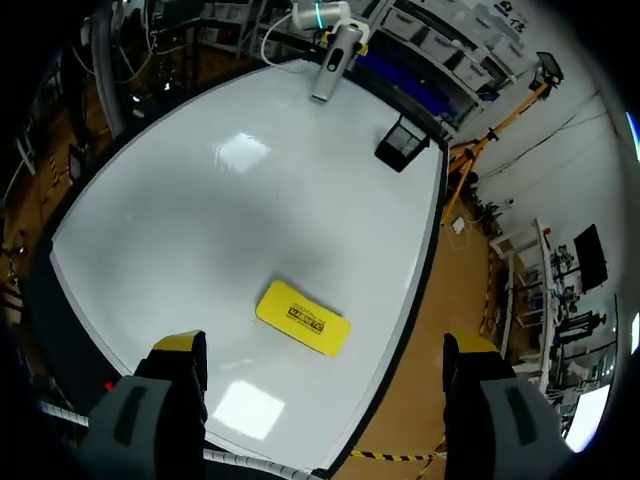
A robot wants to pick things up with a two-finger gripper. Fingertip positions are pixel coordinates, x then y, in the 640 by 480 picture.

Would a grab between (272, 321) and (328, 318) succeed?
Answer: No

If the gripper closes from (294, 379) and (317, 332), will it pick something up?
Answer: No

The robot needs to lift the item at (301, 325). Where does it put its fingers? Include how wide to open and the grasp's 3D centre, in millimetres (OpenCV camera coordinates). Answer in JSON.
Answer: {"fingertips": [[287, 345], [315, 296]], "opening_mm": 72, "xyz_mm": [-29, 93, 246]}

